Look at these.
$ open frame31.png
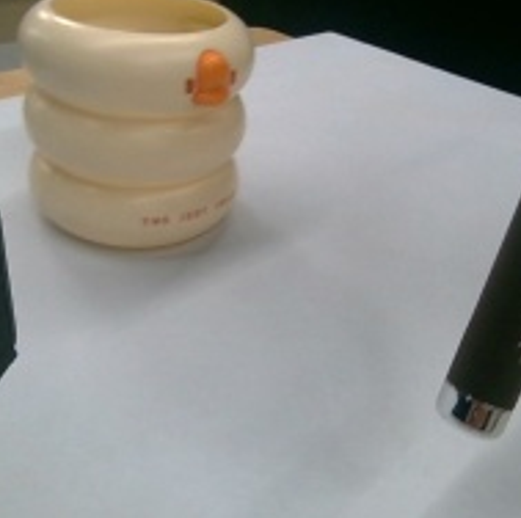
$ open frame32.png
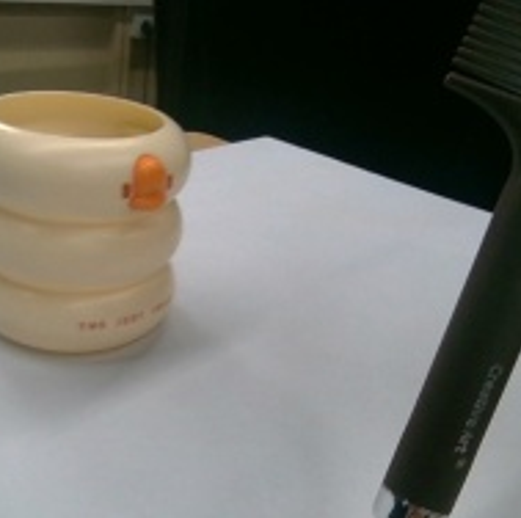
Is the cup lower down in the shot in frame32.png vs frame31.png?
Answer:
Yes.
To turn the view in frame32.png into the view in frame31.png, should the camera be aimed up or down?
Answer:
Down.
